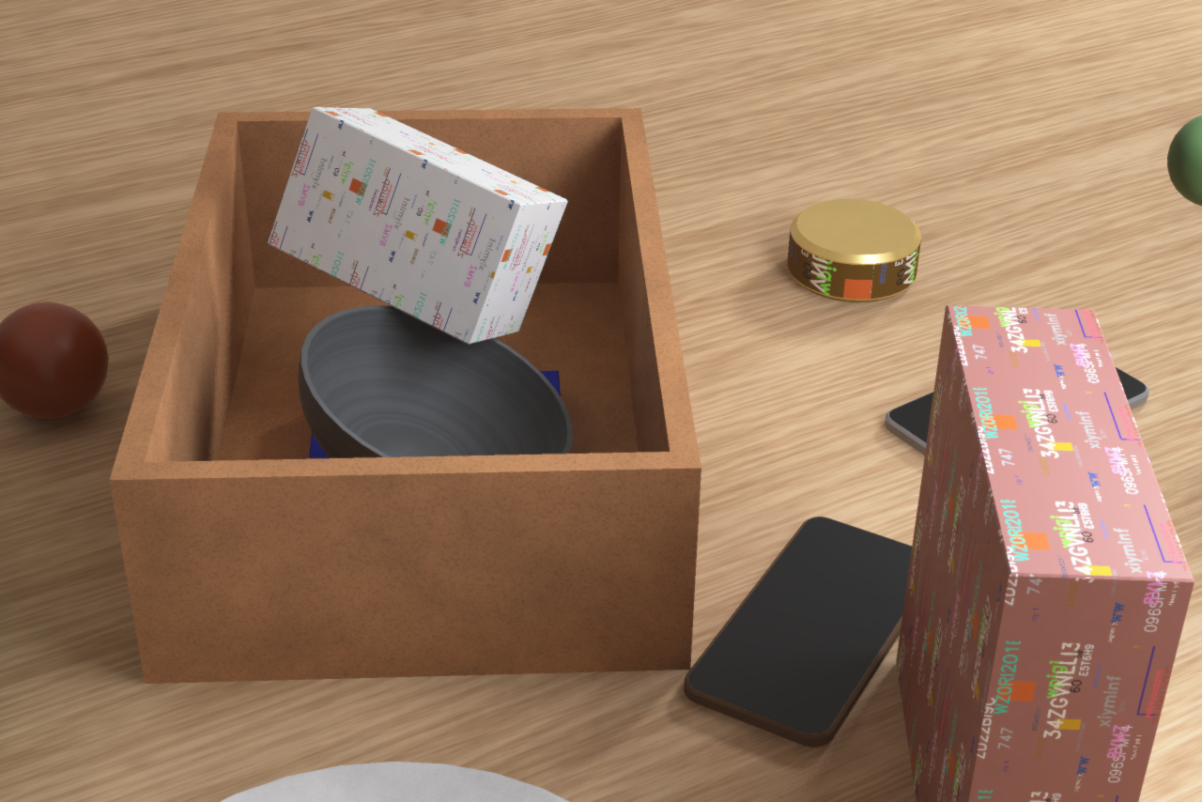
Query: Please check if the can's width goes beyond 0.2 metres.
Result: no
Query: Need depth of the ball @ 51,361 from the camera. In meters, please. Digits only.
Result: 0.990
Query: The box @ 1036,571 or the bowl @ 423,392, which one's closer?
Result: box
